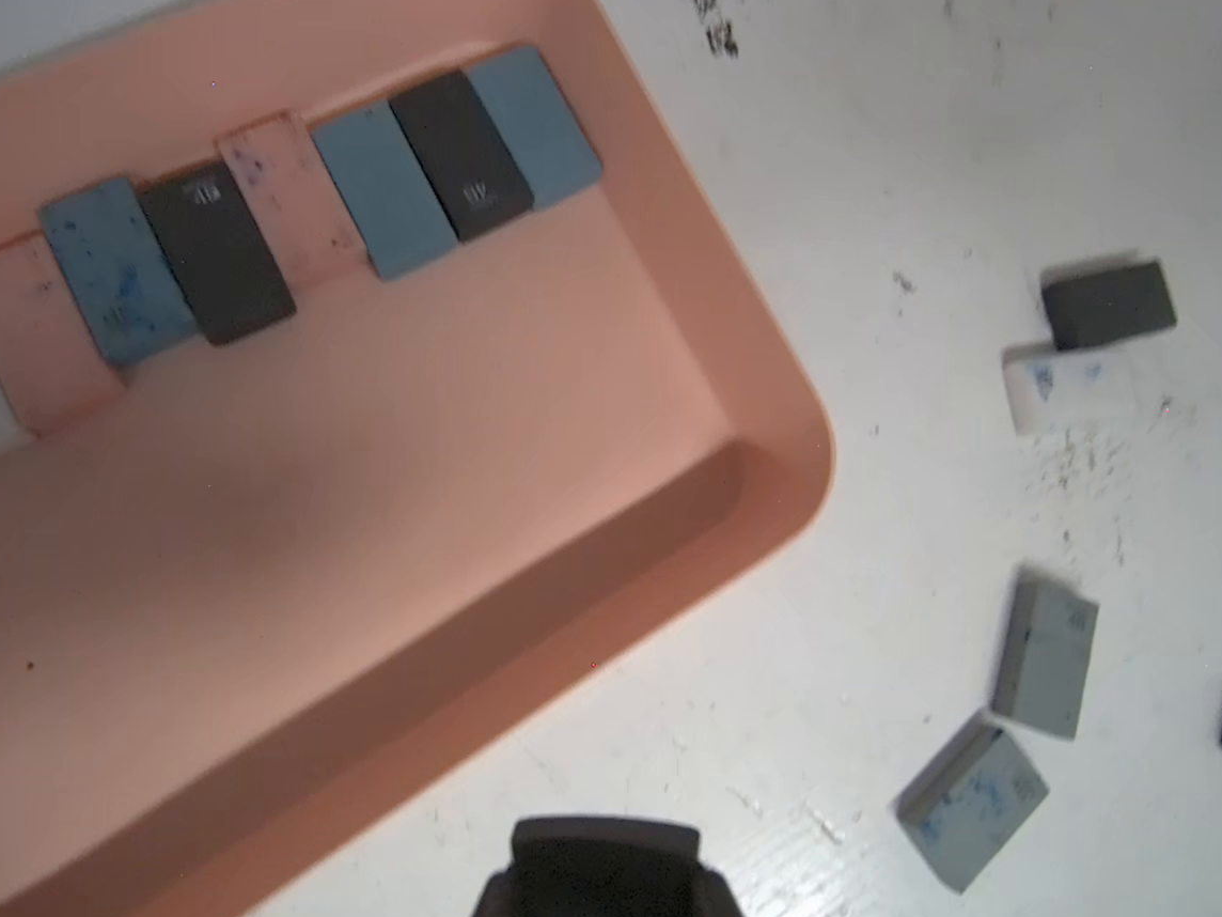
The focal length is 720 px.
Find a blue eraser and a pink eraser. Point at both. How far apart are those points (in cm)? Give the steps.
Blue eraser: at (110, 259), depth: about 19.5 cm
Pink eraser: at (53, 374), depth: about 19.0 cm
Gap in the image plane: about 3.2 cm
Depth gap = 19.5 - 19.0 = 0.5 cm
Straight-line distance = sqrt(gap in the image plane^2 + depth gap^2) = sqrt(3.2^2 + 0.5^2) = 3.2 cm
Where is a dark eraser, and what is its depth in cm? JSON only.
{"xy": [1114, 304], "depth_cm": 26.0}
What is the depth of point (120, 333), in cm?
19.2
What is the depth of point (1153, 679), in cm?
25.4
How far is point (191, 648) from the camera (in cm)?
19.7
